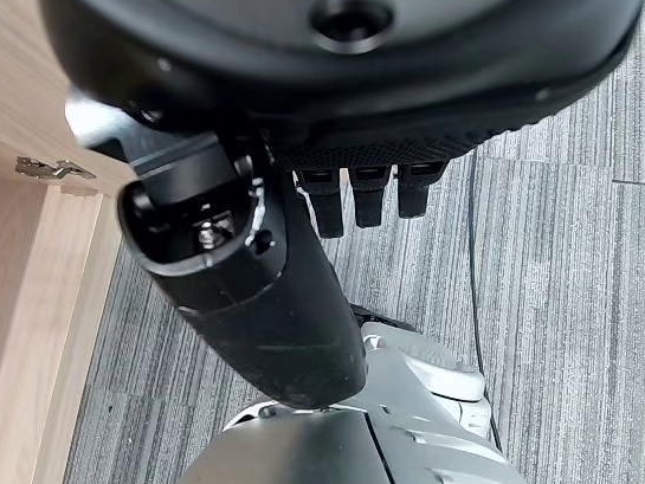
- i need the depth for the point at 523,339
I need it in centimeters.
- It's about 51.9 cm away.
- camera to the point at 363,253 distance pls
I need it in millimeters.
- About 570 mm from the camera.
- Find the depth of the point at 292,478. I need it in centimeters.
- That's 8.9 cm.
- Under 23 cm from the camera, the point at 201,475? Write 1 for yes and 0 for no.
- 1
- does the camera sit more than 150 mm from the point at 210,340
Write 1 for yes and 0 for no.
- 0
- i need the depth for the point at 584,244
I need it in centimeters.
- Roughly 53.7 cm from the viewpoint.
